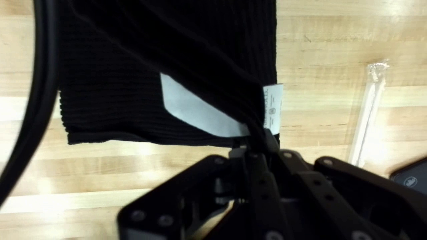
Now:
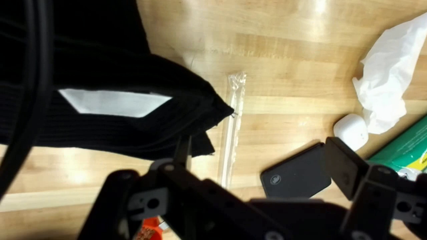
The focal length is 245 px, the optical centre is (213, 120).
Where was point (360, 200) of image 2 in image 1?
on the gripper
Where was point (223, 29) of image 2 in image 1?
[366, 13]
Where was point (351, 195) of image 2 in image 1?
on the gripper
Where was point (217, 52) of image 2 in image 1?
[357, 40]
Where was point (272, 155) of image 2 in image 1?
[407, 153]
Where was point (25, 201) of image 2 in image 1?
hidden
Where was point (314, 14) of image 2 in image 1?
out of view
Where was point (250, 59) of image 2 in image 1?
[394, 44]
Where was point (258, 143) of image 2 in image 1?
[392, 140]
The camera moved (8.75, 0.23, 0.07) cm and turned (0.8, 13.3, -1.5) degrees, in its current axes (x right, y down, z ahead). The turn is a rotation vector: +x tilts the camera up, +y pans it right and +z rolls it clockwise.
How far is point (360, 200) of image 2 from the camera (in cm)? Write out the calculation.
Same point in image 1: it moves with the camera, so can't triangulate
Depth by eye ≈ 8.8 cm
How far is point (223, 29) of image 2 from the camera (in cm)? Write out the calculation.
Same point in image 1: (366, 13)
Lens distortion: small
Without the rotation = (366, 13) rotated by (-0.8, -13.3, 1.5) degrees = (298, 31)
Disparity in x = 298 - 223 = 75 px
Pixels from centre = 298 - 213 = 85 px
Depth = (focal length × move right - pixels from centre × move ahead) / disparity = (245 × 8.75 - 85 × 0.07) / 75 = (2143.75 - 5.95) / 75 = 2137.8 / 75 = 28.5 cm
